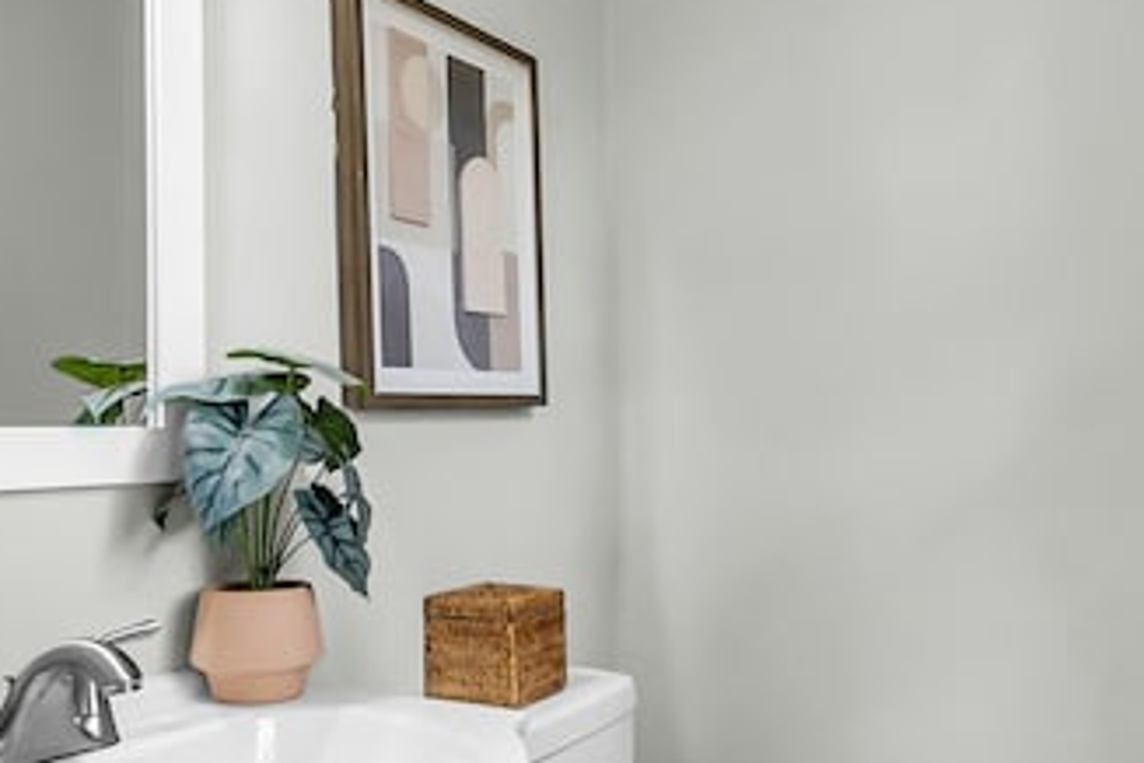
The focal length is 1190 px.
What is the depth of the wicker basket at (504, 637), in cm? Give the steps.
Opposite edges: (423, 645), (567, 645)
Physical size ≈ 16.8 cm
Size in the image = 567 - 423 = 144 px
Depth = focal length · physical size / size in the image = 1190 · 16.8 / 144 = 138.8 cm
